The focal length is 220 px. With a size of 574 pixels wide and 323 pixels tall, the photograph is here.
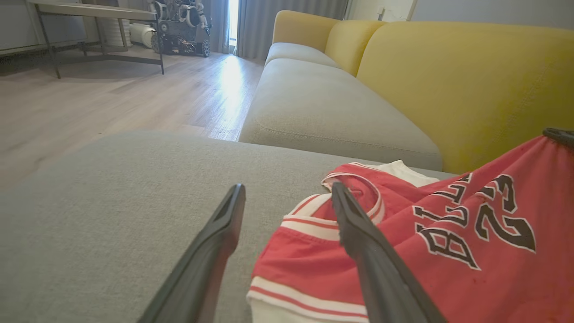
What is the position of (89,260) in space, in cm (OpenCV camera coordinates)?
(-15.8, 7.1, 16.8)

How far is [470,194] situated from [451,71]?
23.79 inches

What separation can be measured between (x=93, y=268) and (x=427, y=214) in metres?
0.305

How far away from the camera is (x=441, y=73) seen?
0.694 metres

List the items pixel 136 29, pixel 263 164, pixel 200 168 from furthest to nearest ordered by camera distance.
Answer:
pixel 136 29 > pixel 263 164 > pixel 200 168

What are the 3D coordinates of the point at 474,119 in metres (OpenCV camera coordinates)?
(0.489, -0.136, 0.554)

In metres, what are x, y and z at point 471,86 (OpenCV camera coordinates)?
(0.501, -0.232, 0.574)

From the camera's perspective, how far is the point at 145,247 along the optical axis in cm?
18.3

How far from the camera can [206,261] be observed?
0.065 m

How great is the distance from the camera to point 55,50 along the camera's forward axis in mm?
1843

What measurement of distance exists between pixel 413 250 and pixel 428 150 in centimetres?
50.9

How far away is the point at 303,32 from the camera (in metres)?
2.426

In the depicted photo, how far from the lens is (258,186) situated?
27.2 cm

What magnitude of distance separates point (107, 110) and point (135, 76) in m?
0.709

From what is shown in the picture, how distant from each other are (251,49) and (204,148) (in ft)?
11.163

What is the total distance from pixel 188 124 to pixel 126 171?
1.012m

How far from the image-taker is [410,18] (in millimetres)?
1466

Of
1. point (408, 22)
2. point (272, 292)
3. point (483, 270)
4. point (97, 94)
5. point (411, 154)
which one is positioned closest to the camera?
point (272, 292)

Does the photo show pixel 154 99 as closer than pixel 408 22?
No

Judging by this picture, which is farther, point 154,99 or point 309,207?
point 154,99

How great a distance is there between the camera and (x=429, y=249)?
19.3 cm

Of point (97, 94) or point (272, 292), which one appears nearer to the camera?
point (272, 292)

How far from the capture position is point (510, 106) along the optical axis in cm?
47.9
